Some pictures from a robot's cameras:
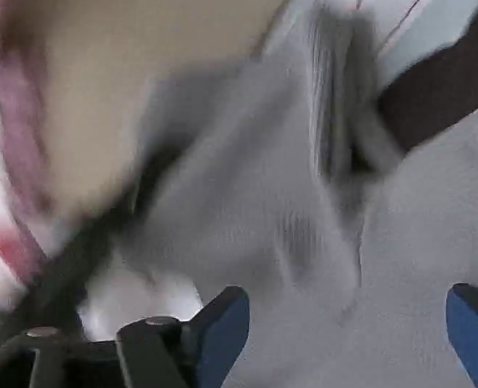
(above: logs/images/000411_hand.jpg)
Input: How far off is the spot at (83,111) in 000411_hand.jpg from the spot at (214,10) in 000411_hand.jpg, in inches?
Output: The Euclidean distance from the spot at (214,10) in 000411_hand.jpg to the spot at (83,111) in 000411_hand.jpg measures 7.3 inches.
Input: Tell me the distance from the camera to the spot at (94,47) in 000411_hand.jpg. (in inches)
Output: Seen from the camera, the spot at (94,47) in 000411_hand.jpg lies at a depth of 16.7 inches.
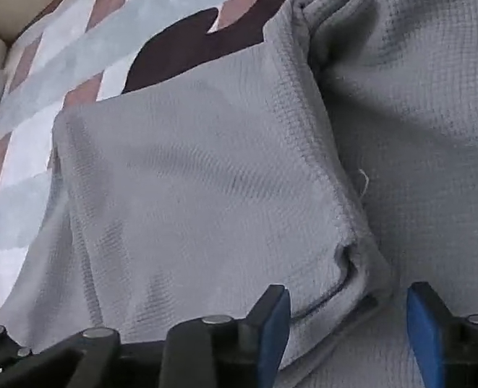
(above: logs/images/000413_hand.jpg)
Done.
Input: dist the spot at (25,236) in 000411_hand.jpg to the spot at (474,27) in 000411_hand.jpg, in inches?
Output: The spot at (25,236) in 000411_hand.jpg and the spot at (474,27) in 000411_hand.jpg are 27.2 inches apart.
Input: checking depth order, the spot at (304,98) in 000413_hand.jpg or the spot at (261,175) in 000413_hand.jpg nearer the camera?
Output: Between the spot at (304,98) in 000413_hand.jpg and the spot at (261,175) in 000413_hand.jpg, the one closer to the camera is the spot at (304,98) in 000413_hand.jpg.
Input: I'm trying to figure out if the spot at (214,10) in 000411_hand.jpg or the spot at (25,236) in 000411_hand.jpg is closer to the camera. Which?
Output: Of the spot at (214,10) in 000411_hand.jpg and the spot at (25,236) in 000411_hand.jpg, nearest the camera position is the spot at (214,10) in 000411_hand.jpg.
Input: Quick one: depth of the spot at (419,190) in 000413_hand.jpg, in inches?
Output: Measured from the camera, the spot at (419,190) in 000413_hand.jpg is 6.4 inches away.
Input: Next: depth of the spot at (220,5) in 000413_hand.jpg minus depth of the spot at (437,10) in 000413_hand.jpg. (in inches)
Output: The spot at (220,5) in 000413_hand.jpg is farther from the camera than the spot at (437,10) in 000413_hand.jpg by 6.4 inches.
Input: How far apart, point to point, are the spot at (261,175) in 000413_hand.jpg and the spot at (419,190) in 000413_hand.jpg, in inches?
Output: The real-world distance between the spot at (261,175) in 000413_hand.jpg and the spot at (419,190) in 000413_hand.jpg is approximately 2.5 inches.
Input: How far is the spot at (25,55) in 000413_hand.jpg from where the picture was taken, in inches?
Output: In camera coordinates, the spot at (25,55) in 000413_hand.jpg has a depth of 24.9 inches.
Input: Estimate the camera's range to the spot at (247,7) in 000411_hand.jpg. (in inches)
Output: From where the picture was taken, the spot at (247,7) in 000411_hand.jpg is about 14.9 inches away.
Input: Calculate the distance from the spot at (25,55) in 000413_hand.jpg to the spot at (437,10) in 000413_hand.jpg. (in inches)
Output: As the crow flies, the spot at (25,55) in 000413_hand.jpg to the spot at (437,10) in 000413_hand.jpg is 22.9 inches.
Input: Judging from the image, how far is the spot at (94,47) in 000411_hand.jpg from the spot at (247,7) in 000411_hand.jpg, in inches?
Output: The real-world distance between the spot at (94,47) in 000411_hand.jpg and the spot at (247,7) in 000411_hand.jpg is approximately 5.3 inches.
